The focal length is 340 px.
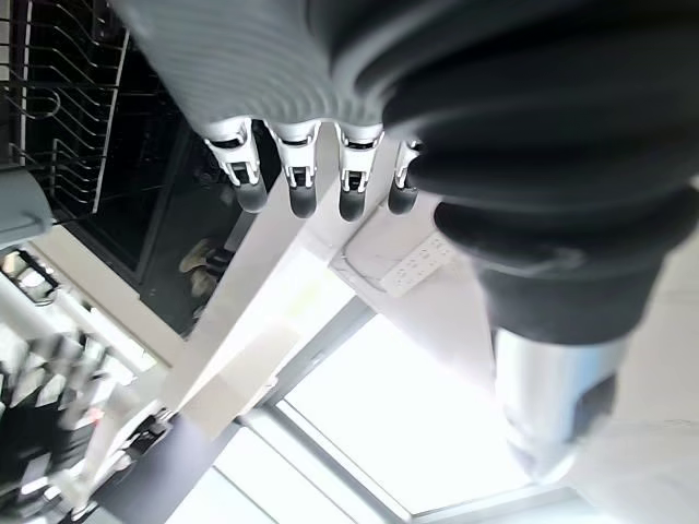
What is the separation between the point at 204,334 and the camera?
0.478 meters

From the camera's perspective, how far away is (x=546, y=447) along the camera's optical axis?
0.379ft

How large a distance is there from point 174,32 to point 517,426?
13.9cm

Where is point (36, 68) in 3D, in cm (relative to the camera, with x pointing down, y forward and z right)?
(-24.7, 38.0, -36.2)

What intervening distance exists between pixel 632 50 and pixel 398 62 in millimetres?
32

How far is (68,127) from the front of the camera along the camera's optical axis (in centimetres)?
41.9

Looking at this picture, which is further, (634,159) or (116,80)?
(116,80)

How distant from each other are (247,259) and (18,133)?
0.339 metres

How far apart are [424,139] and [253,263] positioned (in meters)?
0.321

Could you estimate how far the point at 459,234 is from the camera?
77 mm

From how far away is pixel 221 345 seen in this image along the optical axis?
48.4 centimetres

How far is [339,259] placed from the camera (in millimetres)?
944

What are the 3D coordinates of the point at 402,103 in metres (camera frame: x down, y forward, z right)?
(-0.033, 0.062, 0.009)

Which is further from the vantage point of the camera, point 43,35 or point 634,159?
point 43,35

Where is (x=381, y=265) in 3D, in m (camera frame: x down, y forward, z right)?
(-0.047, 0.923, 0.078)

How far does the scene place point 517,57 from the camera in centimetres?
4.6

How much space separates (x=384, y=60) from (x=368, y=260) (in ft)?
2.868

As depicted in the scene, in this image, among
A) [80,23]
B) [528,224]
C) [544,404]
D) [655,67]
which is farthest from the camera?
[80,23]

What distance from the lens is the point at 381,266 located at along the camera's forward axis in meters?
0.925

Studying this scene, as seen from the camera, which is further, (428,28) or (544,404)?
(544,404)

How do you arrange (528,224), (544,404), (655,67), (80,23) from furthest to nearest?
(80,23)
(544,404)
(528,224)
(655,67)

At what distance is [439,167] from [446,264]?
79.7 cm

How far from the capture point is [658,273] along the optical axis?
65 millimetres
